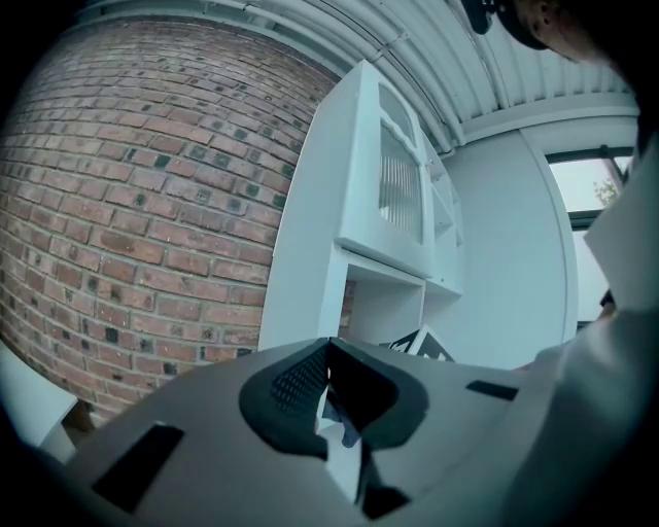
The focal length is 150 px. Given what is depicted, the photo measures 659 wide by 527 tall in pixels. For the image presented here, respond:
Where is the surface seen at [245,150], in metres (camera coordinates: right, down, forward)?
(-0.254, -0.341, 0.382)

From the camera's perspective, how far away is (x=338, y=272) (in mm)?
180

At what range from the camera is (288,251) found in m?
0.29

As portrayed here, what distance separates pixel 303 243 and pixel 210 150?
420 mm

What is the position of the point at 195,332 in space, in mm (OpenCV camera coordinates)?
(-336, 180, 299)

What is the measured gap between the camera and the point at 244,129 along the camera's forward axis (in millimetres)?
372

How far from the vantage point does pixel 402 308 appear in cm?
36.4

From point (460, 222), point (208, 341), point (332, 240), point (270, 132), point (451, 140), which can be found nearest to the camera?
point (332, 240)

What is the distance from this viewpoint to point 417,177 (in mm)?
337

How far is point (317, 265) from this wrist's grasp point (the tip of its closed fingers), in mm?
98

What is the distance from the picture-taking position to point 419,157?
13.27 inches

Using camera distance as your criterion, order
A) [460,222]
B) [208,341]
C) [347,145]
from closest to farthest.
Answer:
[347,145]
[208,341]
[460,222]

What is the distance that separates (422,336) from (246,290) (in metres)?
0.41

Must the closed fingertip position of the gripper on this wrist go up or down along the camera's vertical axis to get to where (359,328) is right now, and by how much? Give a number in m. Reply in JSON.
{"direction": "down", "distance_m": 0.156}

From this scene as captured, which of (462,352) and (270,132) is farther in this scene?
(462,352)

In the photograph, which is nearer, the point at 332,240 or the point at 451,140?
the point at 332,240

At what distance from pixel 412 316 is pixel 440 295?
720 mm

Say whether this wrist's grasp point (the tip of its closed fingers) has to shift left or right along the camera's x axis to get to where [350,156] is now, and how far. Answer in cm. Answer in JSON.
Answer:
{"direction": "right", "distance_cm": 2.2}

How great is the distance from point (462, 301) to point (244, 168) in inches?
47.77

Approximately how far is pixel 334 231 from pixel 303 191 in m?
0.17

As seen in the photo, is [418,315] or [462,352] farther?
[462,352]

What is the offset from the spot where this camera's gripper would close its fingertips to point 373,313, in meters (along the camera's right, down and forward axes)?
(0.122, 0.097, 0.320)

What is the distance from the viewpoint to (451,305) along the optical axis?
77.8 centimetres

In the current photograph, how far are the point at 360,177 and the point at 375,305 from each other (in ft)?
1.16

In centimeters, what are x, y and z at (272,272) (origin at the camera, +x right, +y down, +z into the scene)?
(-13.1, 2.4, 35.0)

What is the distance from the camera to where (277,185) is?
44.5 cm

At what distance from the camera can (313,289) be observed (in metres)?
0.19
